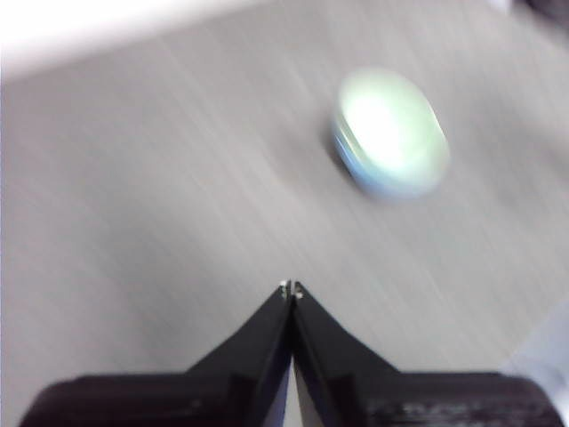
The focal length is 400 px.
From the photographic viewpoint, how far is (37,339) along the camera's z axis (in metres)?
0.437

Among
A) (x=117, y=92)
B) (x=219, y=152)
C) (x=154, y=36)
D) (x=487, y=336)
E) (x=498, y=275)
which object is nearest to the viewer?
(x=487, y=336)

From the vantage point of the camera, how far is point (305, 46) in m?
0.760

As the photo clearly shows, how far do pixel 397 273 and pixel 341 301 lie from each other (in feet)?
0.284

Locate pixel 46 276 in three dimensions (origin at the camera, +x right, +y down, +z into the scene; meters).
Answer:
(-0.287, 0.073, 0.477)

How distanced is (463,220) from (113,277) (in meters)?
0.474

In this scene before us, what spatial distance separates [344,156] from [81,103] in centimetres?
41.8

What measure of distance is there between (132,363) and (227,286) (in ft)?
0.424

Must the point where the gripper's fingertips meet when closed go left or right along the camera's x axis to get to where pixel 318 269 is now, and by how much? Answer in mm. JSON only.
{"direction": "right", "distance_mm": 35}

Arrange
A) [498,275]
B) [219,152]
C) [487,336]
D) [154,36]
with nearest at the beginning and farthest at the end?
[487,336] < [498,275] < [219,152] < [154,36]

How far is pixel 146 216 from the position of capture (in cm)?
53.4

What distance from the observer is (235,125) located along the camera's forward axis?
641 mm

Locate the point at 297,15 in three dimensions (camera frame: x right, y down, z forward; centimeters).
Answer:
(1.2, -39.3, 80.3)

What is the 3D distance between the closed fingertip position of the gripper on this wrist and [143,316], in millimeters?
380

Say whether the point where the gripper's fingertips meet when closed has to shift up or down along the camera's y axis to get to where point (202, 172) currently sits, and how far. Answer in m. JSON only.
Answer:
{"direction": "up", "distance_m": 0.088}

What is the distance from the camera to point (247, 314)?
473 mm

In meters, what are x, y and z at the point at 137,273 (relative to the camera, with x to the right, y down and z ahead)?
(-0.185, 0.072, 0.489)

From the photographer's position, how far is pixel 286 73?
0.719m

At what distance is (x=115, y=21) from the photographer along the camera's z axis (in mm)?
734

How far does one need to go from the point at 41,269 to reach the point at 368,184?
0.437 m

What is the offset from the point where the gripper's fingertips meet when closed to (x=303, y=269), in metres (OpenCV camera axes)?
(0.016, 0.044, 0.380)

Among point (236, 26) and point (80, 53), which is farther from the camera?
point (236, 26)

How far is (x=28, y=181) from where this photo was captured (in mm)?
549

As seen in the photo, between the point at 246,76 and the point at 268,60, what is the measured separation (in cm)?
5.6

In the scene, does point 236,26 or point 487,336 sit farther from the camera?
point 236,26

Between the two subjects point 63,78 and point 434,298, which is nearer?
point 434,298

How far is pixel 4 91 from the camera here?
63.3cm
